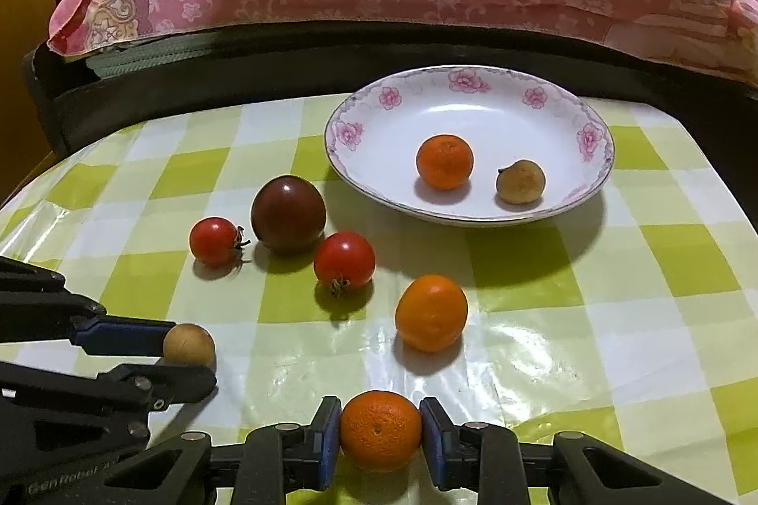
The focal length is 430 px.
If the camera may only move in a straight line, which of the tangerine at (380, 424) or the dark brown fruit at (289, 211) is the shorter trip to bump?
The tangerine.
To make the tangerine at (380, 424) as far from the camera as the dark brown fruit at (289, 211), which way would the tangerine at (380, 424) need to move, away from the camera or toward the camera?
Away from the camera.
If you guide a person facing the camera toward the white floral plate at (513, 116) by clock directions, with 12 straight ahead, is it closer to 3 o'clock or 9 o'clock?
9 o'clock.
